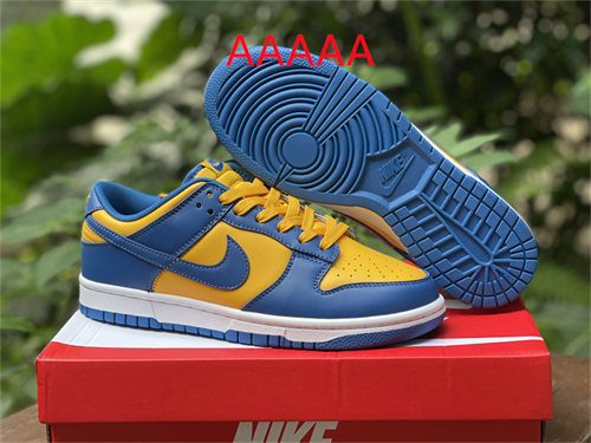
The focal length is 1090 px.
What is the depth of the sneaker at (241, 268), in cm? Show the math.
Edge pixels: (81, 243), (443, 299)
Physical span across the line of sight ≈ 27.8 cm
Span in the image = √((443 - 81)² + (299 - 243)²) = 366 px
Distance from the camera = focal length · physical span / span in the image = 1090 · 27.8 / 366 = 82.8 cm
